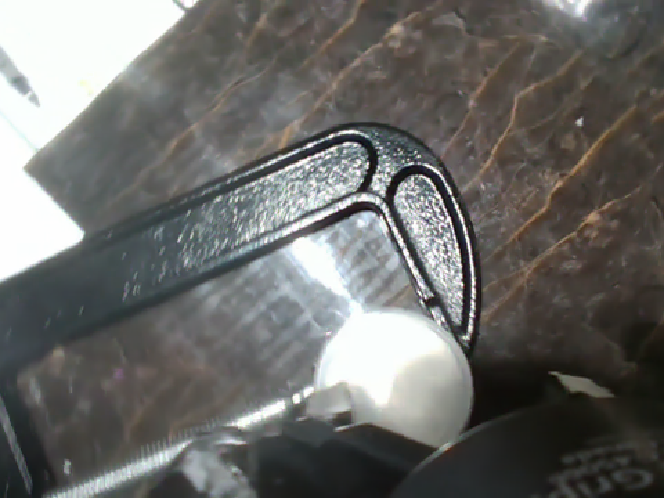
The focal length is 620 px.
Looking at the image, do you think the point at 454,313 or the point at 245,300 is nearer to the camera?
the point at 454,313

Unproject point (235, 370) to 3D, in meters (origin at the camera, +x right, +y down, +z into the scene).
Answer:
(-0.052, 0.065, 0.335)

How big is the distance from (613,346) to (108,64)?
1.026 feet

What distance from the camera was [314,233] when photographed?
33.7 cm

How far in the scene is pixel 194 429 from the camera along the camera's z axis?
0.33m

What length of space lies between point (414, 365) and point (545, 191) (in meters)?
0.14

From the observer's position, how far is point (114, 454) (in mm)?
335

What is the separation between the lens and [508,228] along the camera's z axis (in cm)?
33.4

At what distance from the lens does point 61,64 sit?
35.2cm

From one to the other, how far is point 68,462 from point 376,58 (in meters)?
0.27

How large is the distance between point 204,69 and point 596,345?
258 millimetres

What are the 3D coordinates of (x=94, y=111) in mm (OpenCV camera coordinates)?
(-131, -76, 349)

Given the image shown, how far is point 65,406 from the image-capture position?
338mm

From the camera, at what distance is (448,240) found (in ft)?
1.05

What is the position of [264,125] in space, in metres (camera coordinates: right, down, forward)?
(-0.037, -0.068, 0.344)

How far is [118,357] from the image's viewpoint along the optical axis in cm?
33.9

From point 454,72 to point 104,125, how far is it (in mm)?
194

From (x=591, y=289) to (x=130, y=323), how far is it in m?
0.25

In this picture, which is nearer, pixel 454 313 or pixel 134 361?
pixel 454 313

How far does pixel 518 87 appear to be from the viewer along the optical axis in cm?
33.9

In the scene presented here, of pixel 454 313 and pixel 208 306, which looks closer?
pixel 454 313
